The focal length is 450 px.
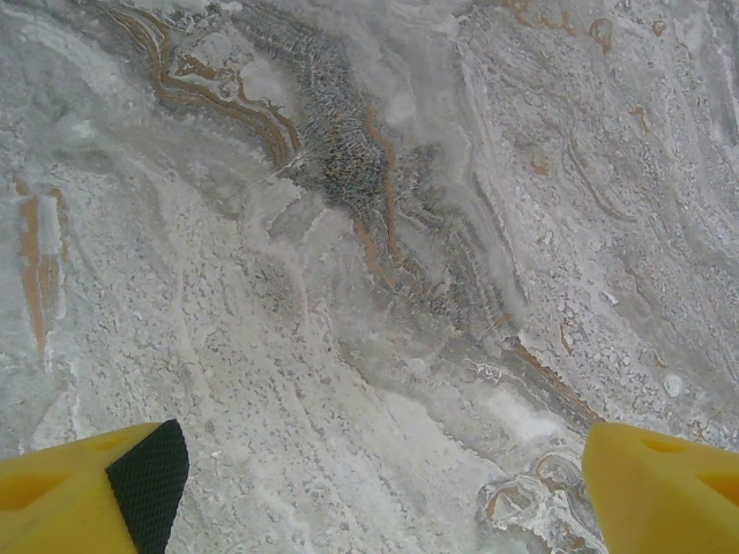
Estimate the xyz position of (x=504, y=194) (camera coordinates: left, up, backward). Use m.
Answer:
(-0.055, 0.035, -0.193)

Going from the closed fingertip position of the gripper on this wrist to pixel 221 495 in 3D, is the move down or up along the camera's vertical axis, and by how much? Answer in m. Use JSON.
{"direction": "down", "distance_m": 0.042}

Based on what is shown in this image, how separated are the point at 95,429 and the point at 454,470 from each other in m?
0.132

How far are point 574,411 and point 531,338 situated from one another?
38mm

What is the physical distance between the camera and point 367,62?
18.0 cm

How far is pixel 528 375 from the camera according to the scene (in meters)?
0.191

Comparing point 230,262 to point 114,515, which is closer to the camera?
point 114,515

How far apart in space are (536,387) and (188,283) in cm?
14.5

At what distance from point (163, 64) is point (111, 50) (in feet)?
0.056

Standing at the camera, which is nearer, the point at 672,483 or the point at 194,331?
the point at 672,483

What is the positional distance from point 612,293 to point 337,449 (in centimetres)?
13.9

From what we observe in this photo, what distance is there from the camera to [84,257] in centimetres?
15.1

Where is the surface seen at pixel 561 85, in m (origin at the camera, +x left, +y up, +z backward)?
(-0.084, 0.086, -0.203)

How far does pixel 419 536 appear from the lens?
0.577 ft

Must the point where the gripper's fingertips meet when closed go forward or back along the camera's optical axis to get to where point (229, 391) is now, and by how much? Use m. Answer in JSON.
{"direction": "forward", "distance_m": 0.068}

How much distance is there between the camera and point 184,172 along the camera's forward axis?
0.526 feet

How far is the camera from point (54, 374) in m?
0.147

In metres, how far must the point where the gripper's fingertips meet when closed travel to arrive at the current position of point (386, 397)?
0.083

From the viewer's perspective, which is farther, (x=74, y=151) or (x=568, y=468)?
(x=568, y=468)

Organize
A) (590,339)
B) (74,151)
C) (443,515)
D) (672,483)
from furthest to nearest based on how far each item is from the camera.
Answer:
(590,339), (443,515), (74,151), (672,483)

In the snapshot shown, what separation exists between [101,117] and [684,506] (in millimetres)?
187

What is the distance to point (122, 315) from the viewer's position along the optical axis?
153 mm

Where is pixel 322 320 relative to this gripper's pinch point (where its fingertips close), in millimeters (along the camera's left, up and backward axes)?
(21, 19, -78)

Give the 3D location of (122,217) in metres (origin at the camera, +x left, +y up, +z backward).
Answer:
(0.087, 0.021, -0.154)

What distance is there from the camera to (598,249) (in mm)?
203

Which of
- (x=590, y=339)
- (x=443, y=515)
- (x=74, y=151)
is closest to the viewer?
(x=74, y=151)

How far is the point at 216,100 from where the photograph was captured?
0.539ft
